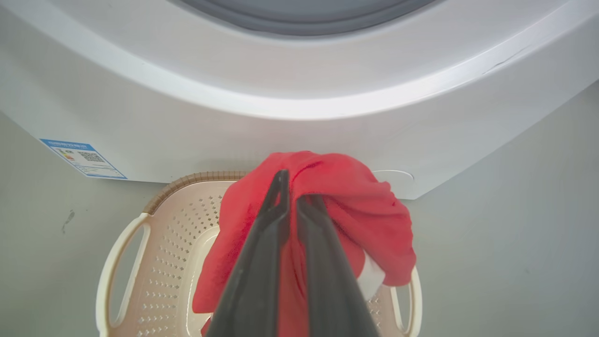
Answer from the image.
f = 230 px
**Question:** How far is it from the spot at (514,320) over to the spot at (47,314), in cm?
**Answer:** 75.8cm

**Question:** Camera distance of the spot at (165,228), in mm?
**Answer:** 292mm

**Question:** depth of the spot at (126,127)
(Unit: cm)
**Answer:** 26.6cm

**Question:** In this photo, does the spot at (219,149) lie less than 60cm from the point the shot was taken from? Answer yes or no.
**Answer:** Yes

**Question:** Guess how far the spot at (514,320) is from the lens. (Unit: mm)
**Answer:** 384mm

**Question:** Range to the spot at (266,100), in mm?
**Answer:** 246mm

